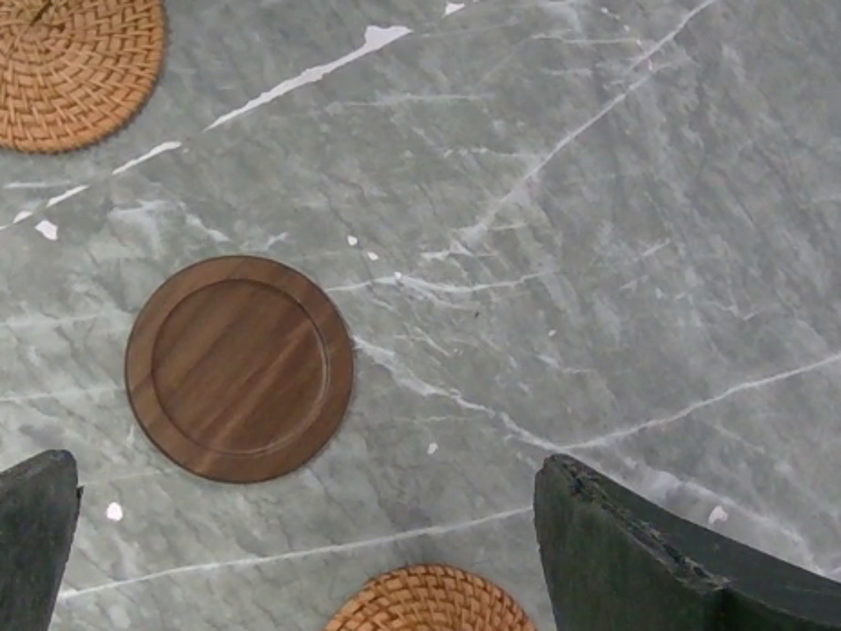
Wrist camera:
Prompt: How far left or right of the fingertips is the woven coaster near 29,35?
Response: left by 11 cm

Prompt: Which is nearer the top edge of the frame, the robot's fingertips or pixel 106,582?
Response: the robot's fingertips

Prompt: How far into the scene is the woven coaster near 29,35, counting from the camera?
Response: 30 cm

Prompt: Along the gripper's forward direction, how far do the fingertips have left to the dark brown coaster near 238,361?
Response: 12 cm

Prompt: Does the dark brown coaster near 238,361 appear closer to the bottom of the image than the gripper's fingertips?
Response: no

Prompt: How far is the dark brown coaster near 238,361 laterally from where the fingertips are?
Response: left by 3 cm

